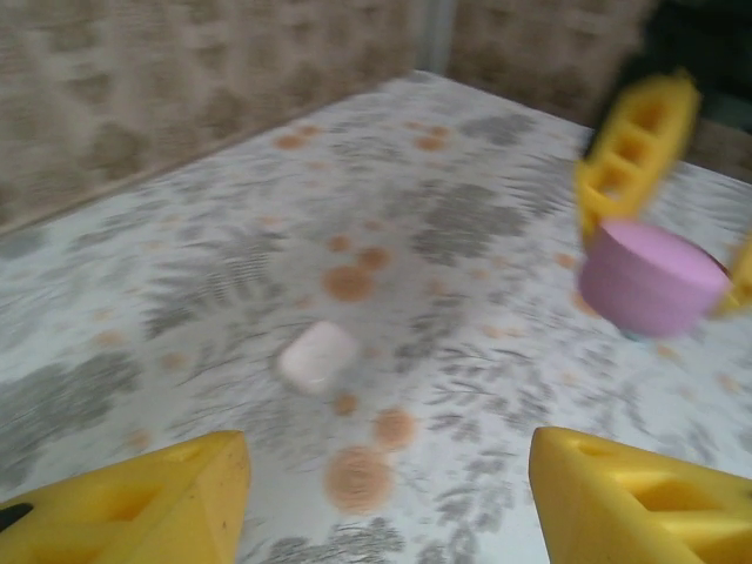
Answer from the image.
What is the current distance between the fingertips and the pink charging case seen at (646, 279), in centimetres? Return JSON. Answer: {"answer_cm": 9.1}
